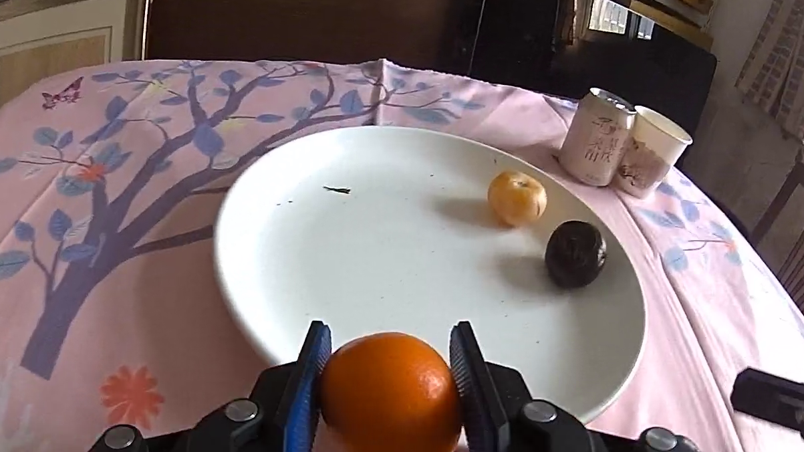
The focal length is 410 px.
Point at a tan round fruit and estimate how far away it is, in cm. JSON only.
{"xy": [514, 195], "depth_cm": 27.6}
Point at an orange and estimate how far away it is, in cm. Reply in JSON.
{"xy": [388, 394], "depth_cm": 9.2}
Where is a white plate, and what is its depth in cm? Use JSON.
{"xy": [411, 253], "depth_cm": 25.6}
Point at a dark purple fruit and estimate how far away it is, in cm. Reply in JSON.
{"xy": [574, 259], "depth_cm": 23.8}
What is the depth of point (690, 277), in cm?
29.2
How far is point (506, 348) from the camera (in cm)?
20.9
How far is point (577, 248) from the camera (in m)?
0.239
